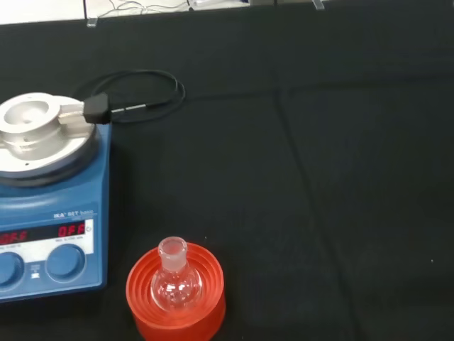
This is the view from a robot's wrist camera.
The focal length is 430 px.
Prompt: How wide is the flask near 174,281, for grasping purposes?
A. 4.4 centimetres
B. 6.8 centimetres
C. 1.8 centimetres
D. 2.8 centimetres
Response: A.

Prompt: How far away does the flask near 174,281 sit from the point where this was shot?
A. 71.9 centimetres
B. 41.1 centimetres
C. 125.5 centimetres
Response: B.

